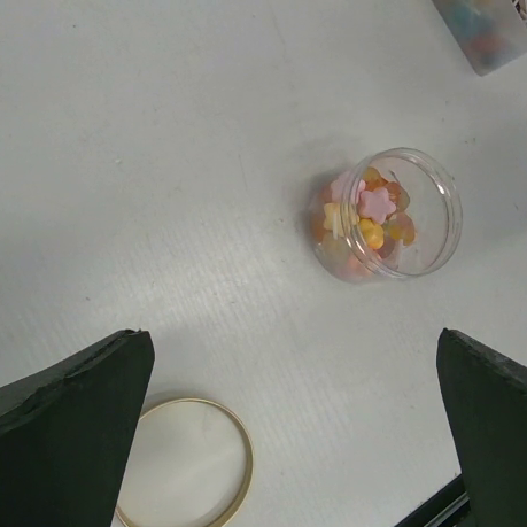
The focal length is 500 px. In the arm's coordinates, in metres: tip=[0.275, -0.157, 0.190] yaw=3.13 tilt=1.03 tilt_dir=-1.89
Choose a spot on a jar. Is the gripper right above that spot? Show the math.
Jar: pixel (385, 212)
Going straight down, the gripper lands at: (166, 331)
Error right in the picture ≈ 0.127 m
Error up in the picture ≈ 0.076 m
Picture right, in the arm's axes = (cos(yaw), sin(yaw)) = (cos(3.13), sin(3.13)) = (-1.000, 0.012)
Picture up, in the arm's axes = (-sin(yaw), cos(yaw)) = (-0.012, -1.000)
Move = error right × picture right + error up × picture up = 0.127 × (-1.000, 0.012) + 0.076 × (-0.012, -1.000) = (-0.128, -0.074) m
Target = tip + move = (0.275, -0.157) + (-0.128, -0.074) = (0.147, -0.231) m
Length of the move = √((-0.128)² + (-0.074)²) = 0.148 m
Lined up (within 0.02 m)? 0.148 ≥ 0.02, so no
